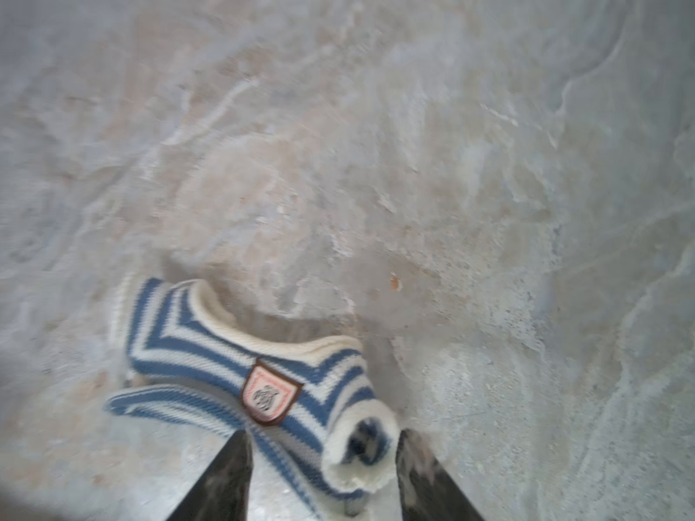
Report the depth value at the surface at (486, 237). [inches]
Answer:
Approx. 8 in.
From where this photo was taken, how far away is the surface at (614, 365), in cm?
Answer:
Approx. 18 cm.
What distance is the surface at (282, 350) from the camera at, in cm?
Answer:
Approx. 17 cm.
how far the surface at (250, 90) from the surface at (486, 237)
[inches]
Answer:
Approx. 8 in.
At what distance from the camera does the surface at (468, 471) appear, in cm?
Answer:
Approx. 17 cm.
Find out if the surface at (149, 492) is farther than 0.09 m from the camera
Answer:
Yes.
